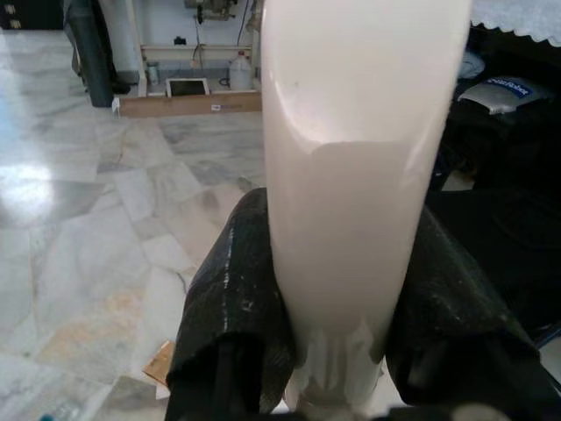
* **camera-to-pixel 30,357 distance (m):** 0.83
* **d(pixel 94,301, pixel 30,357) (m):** 0.18
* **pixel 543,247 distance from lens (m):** 0.91
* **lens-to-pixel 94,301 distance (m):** 0.95
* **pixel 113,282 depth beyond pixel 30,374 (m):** 0.21
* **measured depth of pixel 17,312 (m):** 0.91
